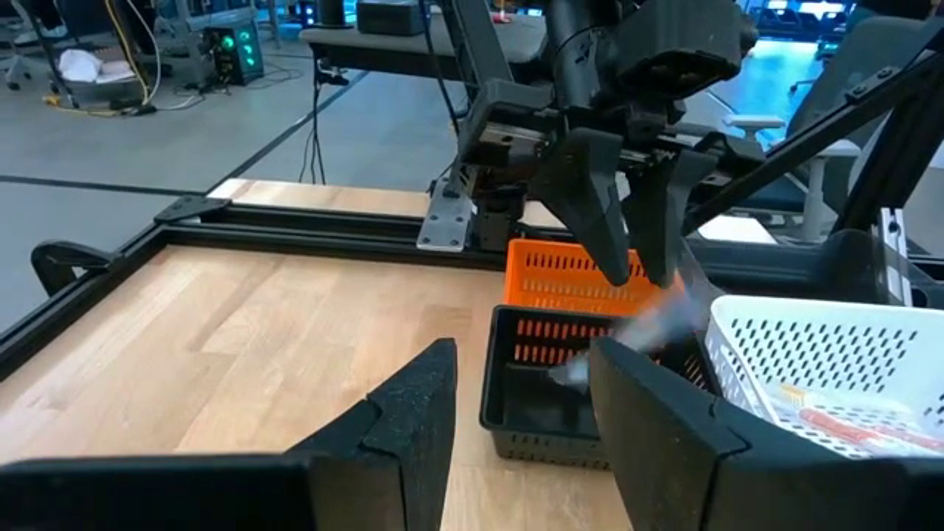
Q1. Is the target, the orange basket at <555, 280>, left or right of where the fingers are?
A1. Right

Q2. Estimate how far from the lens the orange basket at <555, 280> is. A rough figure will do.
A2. 462 mm

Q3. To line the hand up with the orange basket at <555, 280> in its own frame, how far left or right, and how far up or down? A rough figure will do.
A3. Right by 65 mm, then down by 112 mm

